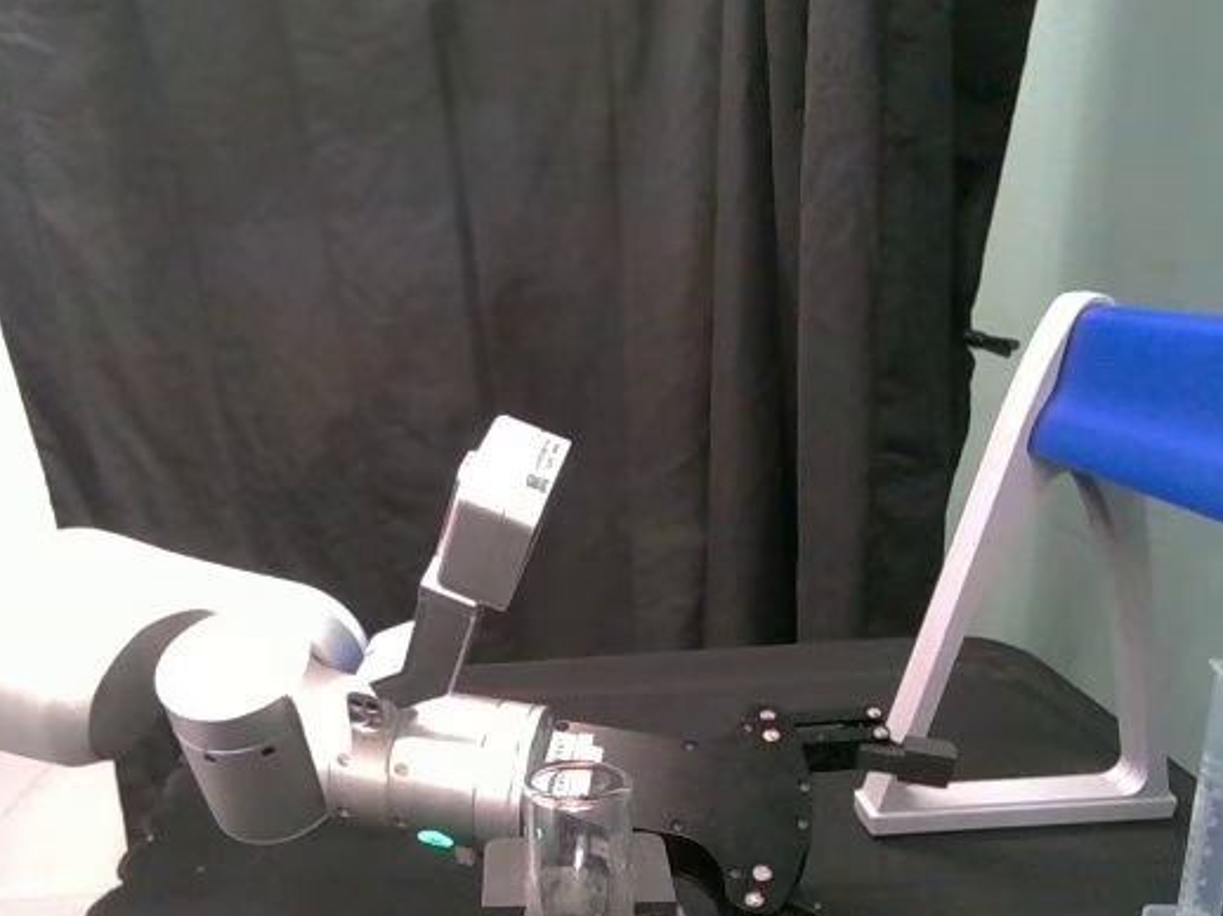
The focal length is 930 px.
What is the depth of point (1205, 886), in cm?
39.4
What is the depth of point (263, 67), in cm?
109.3
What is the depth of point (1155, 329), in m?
0.369
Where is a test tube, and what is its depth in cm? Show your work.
Position in the image: (581, 903)
Opposite edges: (526, 909), (630, 906)
Size in pixels = √((630 - 526)² + (909 - 906)²) = 104 px
Actual size ≈ 1.6 cm
Distance = focal length × actual size / size in pixels = 930 × 1.6 / 104 = 14.3 cm
